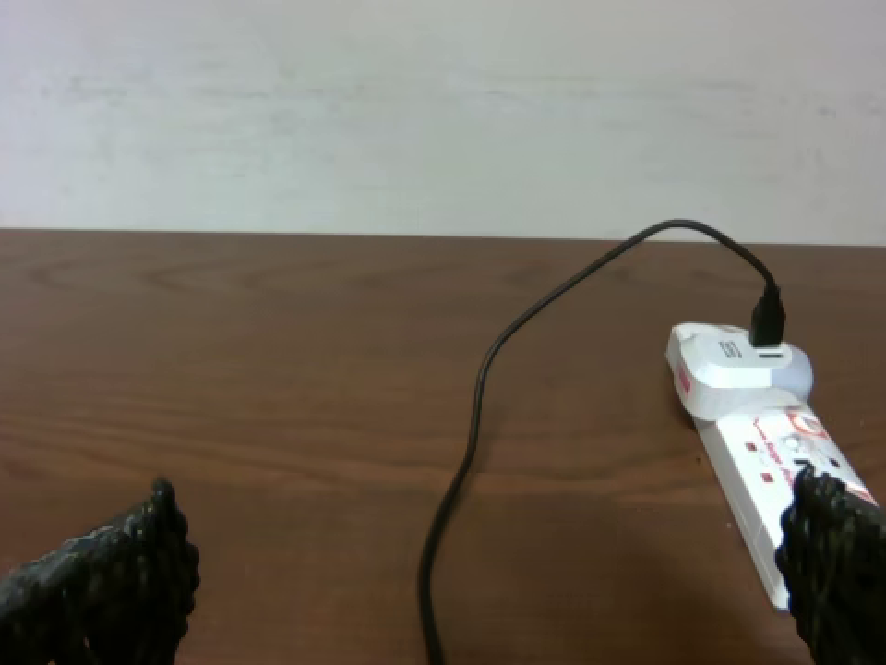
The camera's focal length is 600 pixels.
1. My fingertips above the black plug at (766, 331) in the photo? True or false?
False.
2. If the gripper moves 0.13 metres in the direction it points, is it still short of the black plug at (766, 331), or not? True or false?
True.
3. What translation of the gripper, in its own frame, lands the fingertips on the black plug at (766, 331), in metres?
0.161 right, 0.068 down and 0.233 forward
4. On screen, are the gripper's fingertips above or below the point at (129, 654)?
Above.
